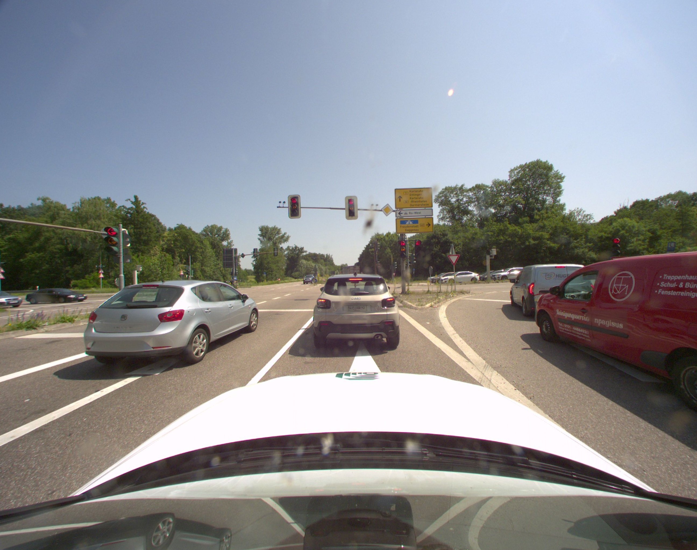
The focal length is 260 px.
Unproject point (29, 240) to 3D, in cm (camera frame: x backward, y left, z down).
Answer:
(-5950, 7391, -746)

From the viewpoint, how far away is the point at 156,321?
411cm

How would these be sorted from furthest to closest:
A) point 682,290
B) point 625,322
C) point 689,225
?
point 689,225 → point 625,322 → point 682,290

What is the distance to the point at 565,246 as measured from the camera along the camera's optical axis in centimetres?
4503

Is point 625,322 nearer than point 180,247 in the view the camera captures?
Yes

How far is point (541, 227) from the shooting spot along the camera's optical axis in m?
46.4

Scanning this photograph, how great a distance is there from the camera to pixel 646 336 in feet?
11.0

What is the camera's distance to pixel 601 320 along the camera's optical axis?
13.6 feet

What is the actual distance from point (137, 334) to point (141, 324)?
0.15 metres

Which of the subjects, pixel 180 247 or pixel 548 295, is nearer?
pixel 548 295

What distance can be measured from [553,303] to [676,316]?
2530 millimetres

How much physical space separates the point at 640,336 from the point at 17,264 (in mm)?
103537

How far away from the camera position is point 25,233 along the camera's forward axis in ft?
195

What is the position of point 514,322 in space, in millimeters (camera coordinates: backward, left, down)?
(-7940, -4890, 1470)

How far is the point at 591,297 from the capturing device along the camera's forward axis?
440cm

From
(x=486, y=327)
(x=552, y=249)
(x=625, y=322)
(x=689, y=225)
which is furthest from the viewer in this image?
(x=689, y=225)

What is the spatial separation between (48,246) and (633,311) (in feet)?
302

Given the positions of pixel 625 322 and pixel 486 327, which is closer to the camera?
pixel 625 322

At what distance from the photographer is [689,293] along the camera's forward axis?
293cm

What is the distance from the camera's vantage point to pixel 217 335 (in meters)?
5.27

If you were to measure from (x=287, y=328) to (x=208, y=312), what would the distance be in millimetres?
2737

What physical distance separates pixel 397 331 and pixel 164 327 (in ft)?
13.0

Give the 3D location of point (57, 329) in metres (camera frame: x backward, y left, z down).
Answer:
(-7.69, 8.72, 1.63)
